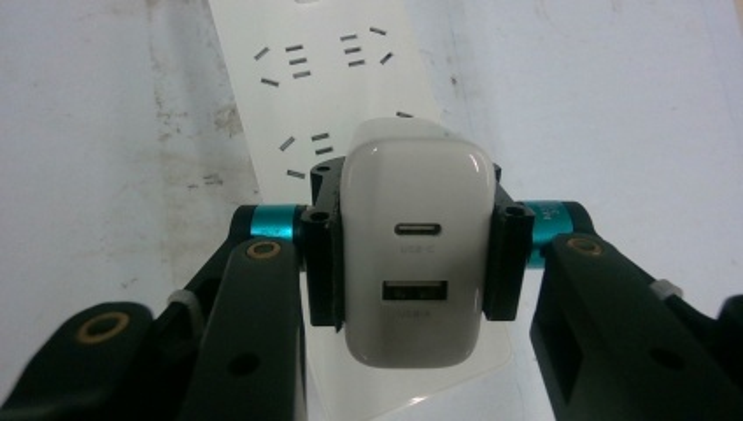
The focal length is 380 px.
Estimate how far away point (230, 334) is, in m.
0.06
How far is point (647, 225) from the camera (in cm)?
22.0
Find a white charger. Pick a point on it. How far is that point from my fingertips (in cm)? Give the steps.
Where the fingertips would meet: at (401, 232), depth ≈ 11.2 cm
White charger: at (419, 174), depth ≈ 8.6 cm
Ahead = object depth - fingertip depth = 8.6 - 11.2 = -2.6 cm
Right of the fingertips ≈ 0.2 cm
Down from the fingertips ≈ -1.5 cm
Total distance = sqrt(ahead^2 + right^2 + down^2) = sqrt((-2.6)^2 + 0.2^2 + (-1.5)^2) = 3.0 cm
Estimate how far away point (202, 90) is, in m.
0.19
